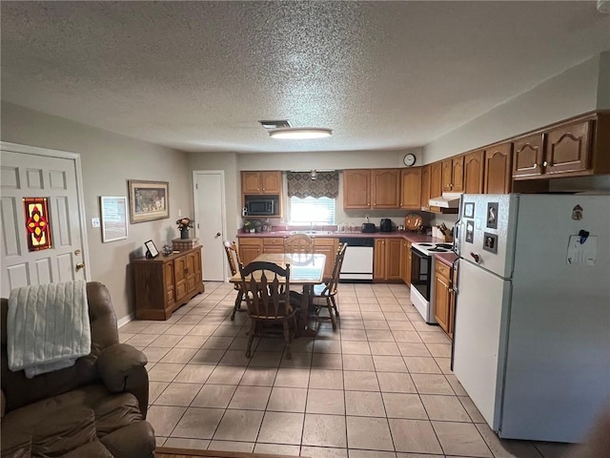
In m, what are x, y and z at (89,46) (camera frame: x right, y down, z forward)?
(-1.08, -0.91, 1.58)

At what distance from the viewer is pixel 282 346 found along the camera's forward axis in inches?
131

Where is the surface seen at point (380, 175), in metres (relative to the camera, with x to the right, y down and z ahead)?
(1.37, -0.97, 5.70)

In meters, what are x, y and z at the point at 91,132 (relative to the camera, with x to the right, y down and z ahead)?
(-2.33, -1.06, 3.44)

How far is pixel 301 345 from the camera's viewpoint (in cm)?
336

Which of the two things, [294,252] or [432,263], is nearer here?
[432,263]

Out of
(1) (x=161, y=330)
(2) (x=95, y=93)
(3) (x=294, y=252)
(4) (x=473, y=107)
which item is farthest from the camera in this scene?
(3) (x=294, y=252)

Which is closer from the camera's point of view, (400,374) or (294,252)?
(400,374)

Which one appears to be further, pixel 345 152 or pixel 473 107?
pixel 345 152

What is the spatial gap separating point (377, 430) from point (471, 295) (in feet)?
3.86

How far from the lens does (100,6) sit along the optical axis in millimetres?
1245

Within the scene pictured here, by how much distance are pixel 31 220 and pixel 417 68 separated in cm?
327

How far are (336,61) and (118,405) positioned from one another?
7.48 ft

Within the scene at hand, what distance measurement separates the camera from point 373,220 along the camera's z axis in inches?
239

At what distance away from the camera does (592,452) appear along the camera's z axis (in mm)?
851

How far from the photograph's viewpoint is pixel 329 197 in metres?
6.09

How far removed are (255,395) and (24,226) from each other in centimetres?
238

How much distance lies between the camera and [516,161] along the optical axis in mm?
2580

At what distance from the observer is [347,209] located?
6008 millimetres

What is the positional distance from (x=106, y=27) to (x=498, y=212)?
92.5 inches

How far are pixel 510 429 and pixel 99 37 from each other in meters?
3.24

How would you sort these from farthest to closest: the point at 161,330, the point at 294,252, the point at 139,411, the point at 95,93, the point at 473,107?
the point at 294,252 → the point at 161,330 → the point at 473,107 → the point at 95,93 → the point at 139,411

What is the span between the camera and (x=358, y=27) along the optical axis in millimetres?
1418
